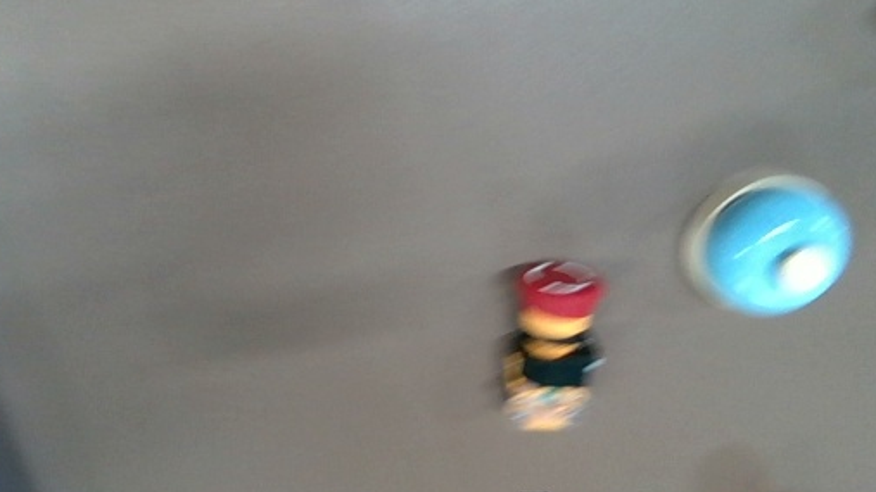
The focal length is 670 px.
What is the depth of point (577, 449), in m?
0.36
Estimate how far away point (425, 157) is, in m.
0.31
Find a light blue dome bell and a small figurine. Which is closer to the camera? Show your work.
Light blue dome bell: pixel (769, 240), depth: about 28.4 cm
Small figurine: pixel (552, 361), depth: about 31.5 cm
Depths: 28.4 < 31.5
Closer: light blue dome bell
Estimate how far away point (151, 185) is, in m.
0.31
